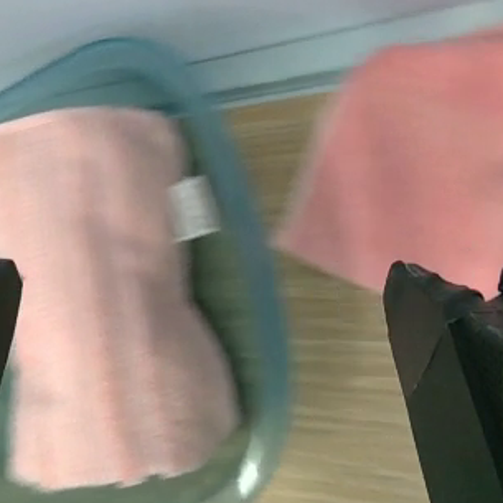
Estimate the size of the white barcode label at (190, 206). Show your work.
Actual span: about 3.0 cm
Endpoints: (183, 180), (199, 236)
Span in pixels = sqrt((199 - 183)^2 + (236 - 180)^2) = 58 px
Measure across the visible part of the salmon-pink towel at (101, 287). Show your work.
Actual span: about 18.5 cm
Endpoints: (78, 109), (128, 483)
Span in pixels = sqrt((128 - 78)^2 + (483 - 109)^2) = 377 px
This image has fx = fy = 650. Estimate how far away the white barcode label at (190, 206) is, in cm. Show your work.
Depth = focal length * actual span / span in pixels = 650 * 3.0 / 58 = 33.6 cm
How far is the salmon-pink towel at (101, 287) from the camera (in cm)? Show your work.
Depth = focal length * actual span / span in pixels = 650 * 18.5 / 377 = 31.9 cm
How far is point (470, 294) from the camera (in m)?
0.118
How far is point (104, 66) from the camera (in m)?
0.332
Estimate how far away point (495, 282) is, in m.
0.293
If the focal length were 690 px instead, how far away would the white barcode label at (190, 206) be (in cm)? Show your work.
Depth = focal length * actual span / span in pixels = 690 * 3.0 / 58 = 35.7 cm
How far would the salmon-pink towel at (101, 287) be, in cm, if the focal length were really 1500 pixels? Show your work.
Depth = focal length * actual span / span in pixels = 1500 * 18.5 / 377 = 73.6 cm
